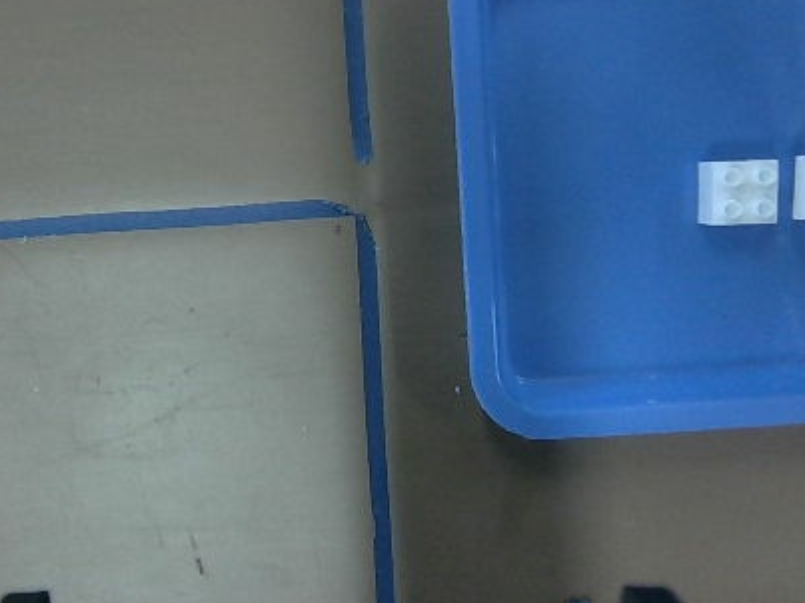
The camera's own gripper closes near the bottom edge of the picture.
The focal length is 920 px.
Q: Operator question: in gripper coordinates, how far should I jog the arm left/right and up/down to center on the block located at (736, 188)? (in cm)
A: The alignment correction needed for the block located at (736, 188) in the end effector's frame is 22.3 cm to the right and 6.4 cm up.
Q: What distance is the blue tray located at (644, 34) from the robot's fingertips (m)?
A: It measures 0.408 m.
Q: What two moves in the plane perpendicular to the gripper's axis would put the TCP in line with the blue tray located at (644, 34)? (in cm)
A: Move the gripper 18.2 cm to the right and 14.4 cm up.
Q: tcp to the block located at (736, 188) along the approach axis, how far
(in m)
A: Approximately 0.313 m.
